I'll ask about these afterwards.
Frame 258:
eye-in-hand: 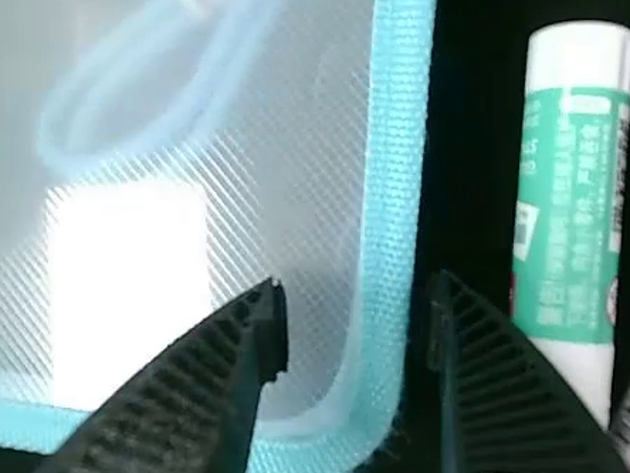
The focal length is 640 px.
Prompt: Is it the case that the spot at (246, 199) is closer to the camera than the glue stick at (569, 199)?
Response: nope

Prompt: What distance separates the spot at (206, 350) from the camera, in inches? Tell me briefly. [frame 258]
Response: Close to 4.3 in.

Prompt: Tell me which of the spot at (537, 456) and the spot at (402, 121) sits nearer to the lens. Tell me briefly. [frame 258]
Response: Should be the spot at (537, 456).

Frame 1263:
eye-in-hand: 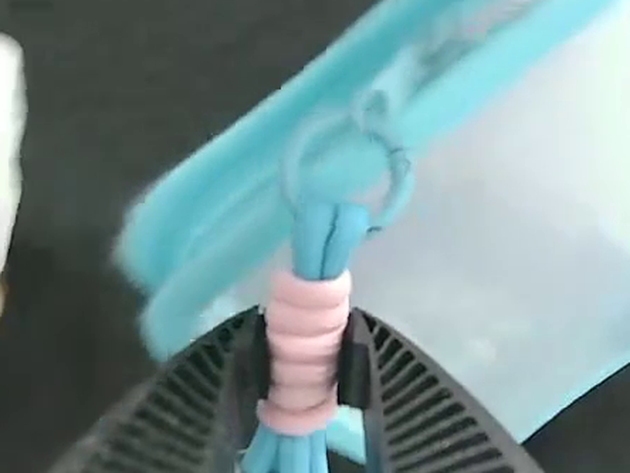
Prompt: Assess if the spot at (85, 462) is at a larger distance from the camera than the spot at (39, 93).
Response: nope

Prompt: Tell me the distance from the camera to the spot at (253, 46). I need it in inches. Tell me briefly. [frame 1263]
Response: Somewhere near 13.3 in.

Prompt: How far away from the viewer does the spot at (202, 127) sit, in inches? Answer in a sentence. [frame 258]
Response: It's roughly 6.1 in from the lens.

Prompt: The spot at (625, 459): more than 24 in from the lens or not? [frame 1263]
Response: nope

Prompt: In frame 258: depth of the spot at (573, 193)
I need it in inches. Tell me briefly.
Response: Roughly 4.6 in.

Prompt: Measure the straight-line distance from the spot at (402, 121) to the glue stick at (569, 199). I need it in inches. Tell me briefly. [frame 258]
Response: Somewhere around 1.4 in.

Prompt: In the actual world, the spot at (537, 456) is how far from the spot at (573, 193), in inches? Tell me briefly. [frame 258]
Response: Looks like 2.0 in.

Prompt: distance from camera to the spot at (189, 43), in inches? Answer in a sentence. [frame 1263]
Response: Its depth is about 12.8 in.

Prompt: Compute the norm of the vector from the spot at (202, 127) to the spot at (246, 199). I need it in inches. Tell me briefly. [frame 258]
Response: 0.8 in or so.

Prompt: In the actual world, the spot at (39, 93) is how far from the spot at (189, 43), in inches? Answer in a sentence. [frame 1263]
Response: It's about 3.0 in.

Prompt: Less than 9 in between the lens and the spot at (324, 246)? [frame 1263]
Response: yep

